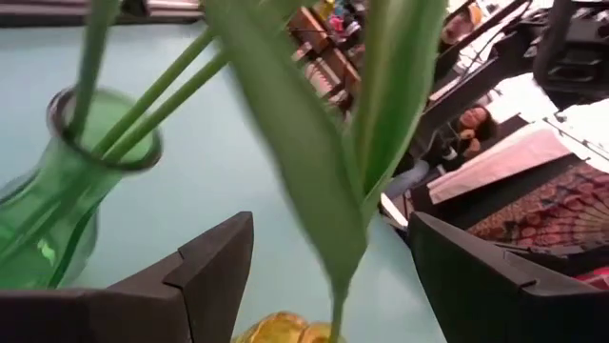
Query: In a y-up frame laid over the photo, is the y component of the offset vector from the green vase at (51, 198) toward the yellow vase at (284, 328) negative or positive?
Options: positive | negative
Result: negative
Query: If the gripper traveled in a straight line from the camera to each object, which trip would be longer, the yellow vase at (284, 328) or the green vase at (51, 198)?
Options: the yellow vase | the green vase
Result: the yellow vase
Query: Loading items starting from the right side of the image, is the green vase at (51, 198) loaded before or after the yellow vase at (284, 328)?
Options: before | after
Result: after
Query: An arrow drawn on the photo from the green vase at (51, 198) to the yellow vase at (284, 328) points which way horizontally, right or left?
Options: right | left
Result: right
